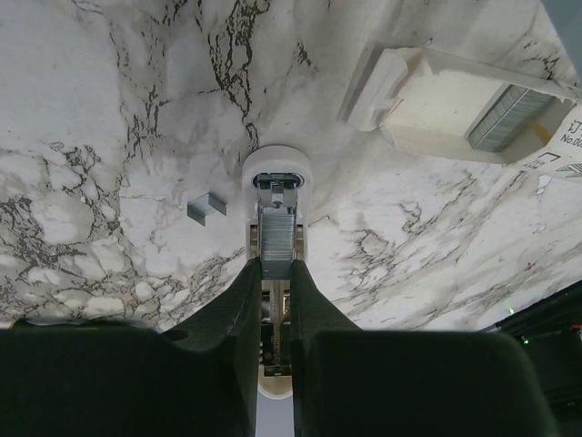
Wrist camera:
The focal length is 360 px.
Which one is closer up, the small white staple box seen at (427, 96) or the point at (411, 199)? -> The small white staple box seen at (427, 96)
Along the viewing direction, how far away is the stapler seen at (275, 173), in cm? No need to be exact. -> About 13 cm
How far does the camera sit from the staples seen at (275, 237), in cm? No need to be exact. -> About 14 cm
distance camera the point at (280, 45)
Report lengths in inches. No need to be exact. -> About 4 in
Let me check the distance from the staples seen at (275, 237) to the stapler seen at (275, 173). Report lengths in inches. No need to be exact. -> About 1 in
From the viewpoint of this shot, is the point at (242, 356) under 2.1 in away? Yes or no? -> No
